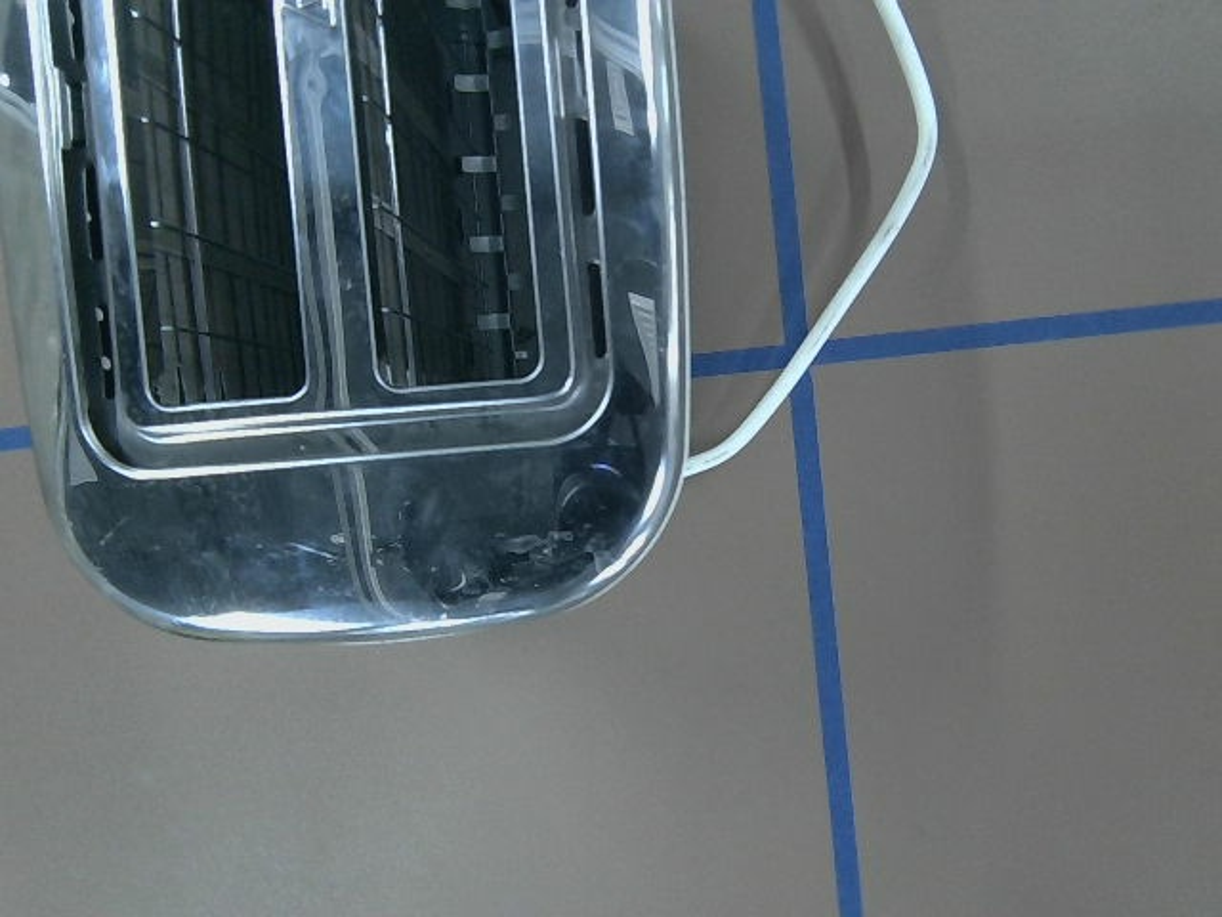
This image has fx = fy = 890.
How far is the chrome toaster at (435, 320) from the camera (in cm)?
20.0
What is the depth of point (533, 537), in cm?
19.6
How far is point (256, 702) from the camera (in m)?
0.39
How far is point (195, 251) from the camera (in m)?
0.23
